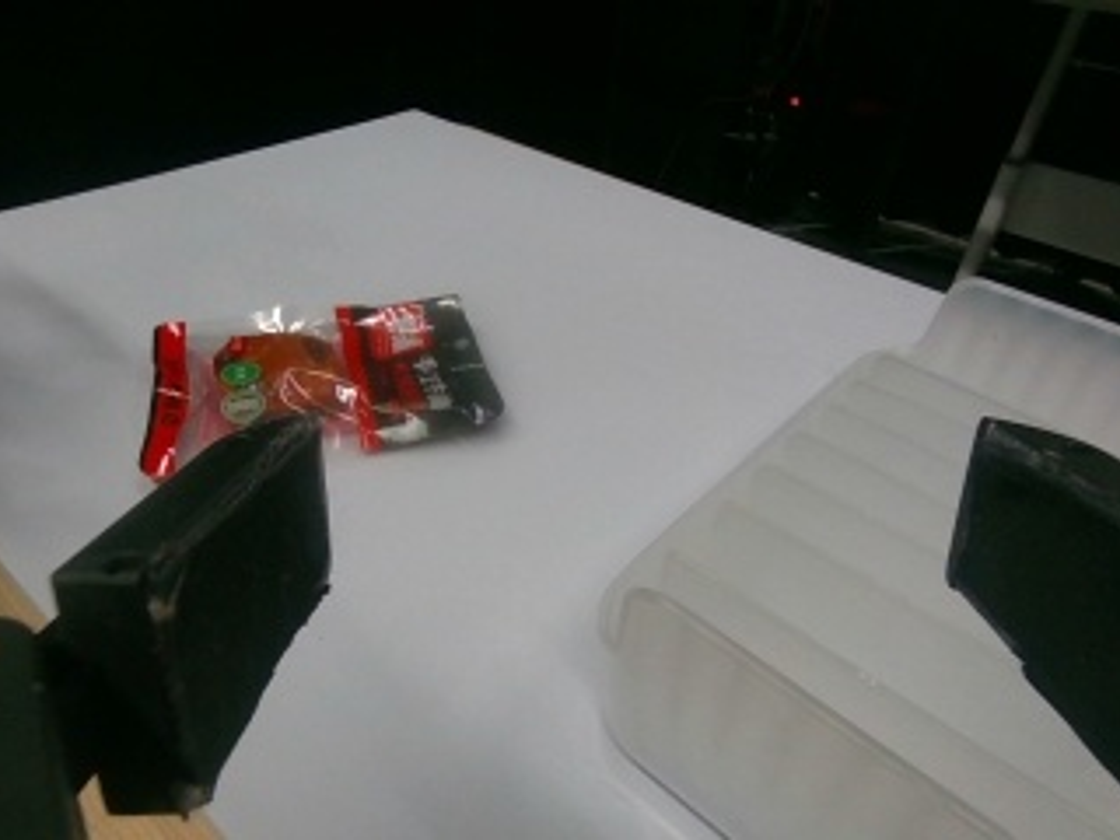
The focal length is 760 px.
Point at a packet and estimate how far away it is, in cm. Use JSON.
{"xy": [379, 365], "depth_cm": 37.6}
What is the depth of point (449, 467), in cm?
34.4
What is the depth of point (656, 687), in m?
0.196
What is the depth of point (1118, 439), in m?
0.295
